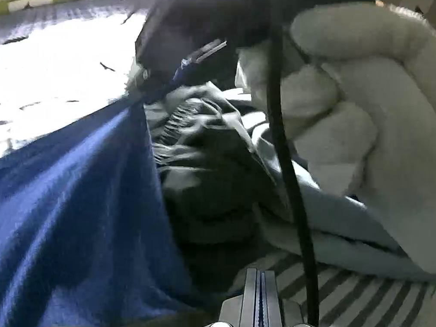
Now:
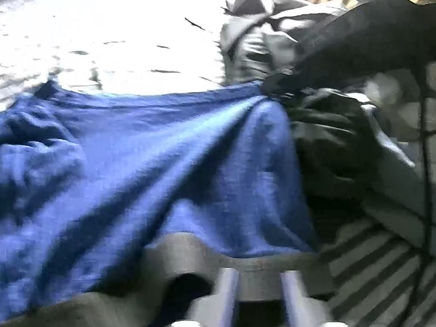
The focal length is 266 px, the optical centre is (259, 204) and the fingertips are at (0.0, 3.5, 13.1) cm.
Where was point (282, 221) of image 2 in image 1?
[157, 282]
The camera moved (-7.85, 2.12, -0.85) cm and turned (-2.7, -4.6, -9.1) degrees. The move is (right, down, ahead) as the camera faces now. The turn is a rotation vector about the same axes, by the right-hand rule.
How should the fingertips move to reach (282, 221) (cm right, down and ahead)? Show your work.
Match in image 1: (157, 282)
Lens distortion: too large to triangulate
Depth ≈ 17.8 cm
Right of the camera = (x − centre x) × depth ÷ focal length = (282 − 259) × 17.8 ÷ 266 = 1.5 cm
Down from the camera = (y − centre y) × depth ÷ focal length = (221 − 204) × 17.8 ÷ 266 = 1.1 cm
Offset = (right, down, depth) − fingertips = (1.5, 1.1, 17.8) − (0.0, 3.5, 13.1) = (1.5, -2.4, 4.7) cm
Would closing now pinch that exact spot? no
